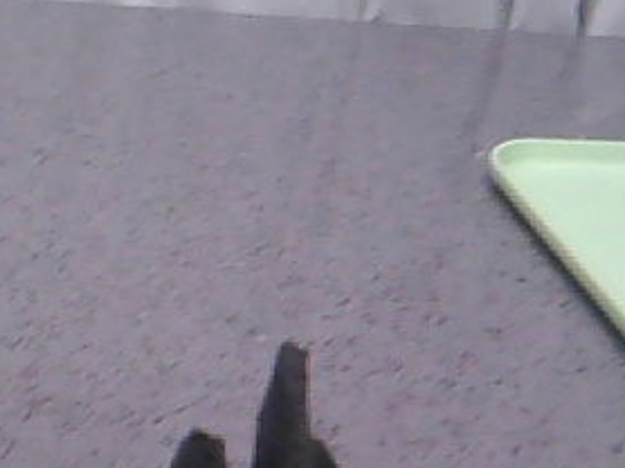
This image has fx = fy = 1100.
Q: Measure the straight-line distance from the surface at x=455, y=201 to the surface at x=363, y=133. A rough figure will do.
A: 9 centimeters
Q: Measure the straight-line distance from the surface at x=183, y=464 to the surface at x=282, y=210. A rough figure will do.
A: 38 centimeters
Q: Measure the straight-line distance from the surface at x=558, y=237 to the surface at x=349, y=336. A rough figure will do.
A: 12 centimeters
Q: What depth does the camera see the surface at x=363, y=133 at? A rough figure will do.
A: 59 centimeters
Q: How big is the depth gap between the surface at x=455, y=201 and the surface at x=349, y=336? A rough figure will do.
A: 12 centimeters
